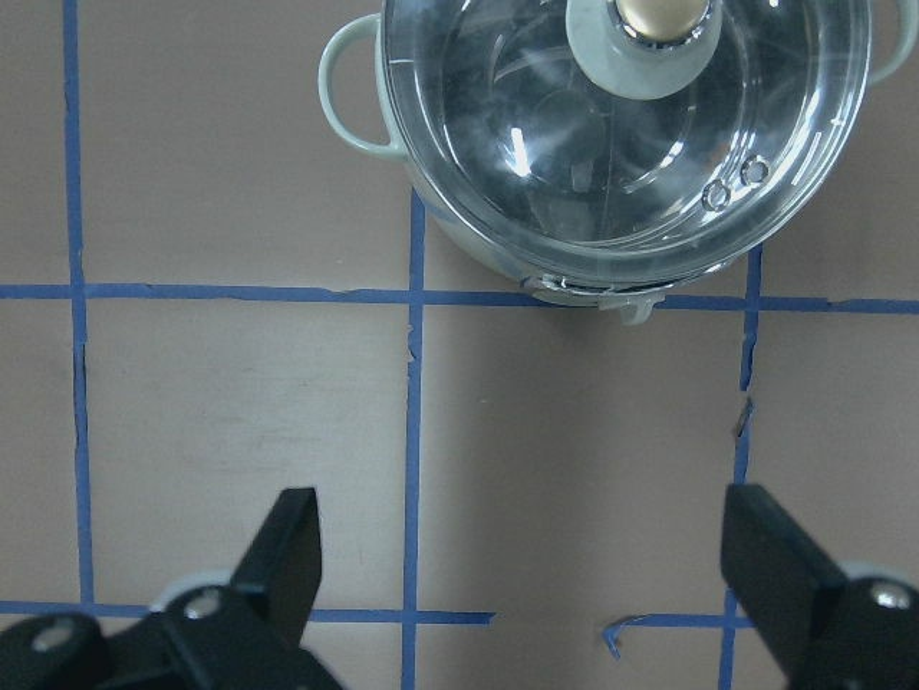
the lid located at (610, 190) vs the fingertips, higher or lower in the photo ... Higher
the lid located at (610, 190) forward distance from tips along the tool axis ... 249 millimetres
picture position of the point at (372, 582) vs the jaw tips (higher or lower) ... Lower
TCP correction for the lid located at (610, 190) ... Right: 63 millimetres, up: 77 millimetres
